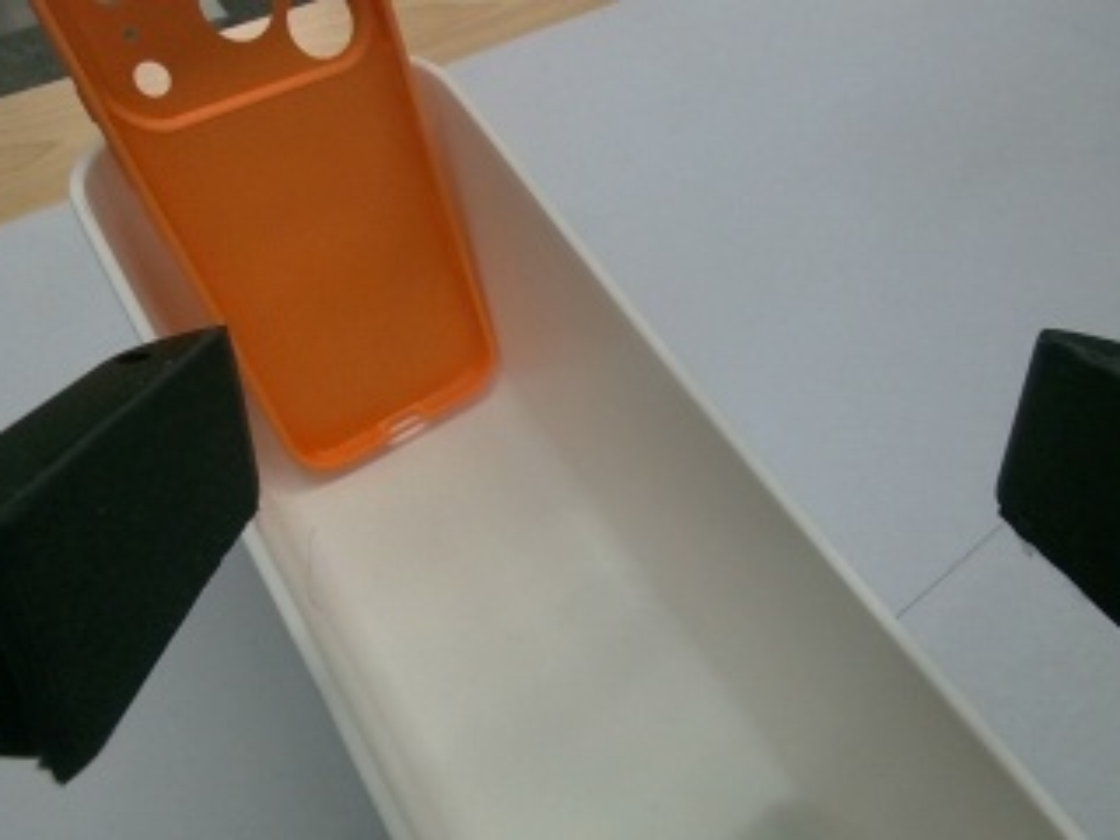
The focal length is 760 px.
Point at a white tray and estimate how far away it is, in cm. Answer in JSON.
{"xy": [624, 579], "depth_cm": 23.5}
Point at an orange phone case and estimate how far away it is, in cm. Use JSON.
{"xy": [309, 264], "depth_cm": 21.5}
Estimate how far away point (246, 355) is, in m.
0.22
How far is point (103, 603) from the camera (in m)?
0.06
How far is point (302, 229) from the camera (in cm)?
20.9
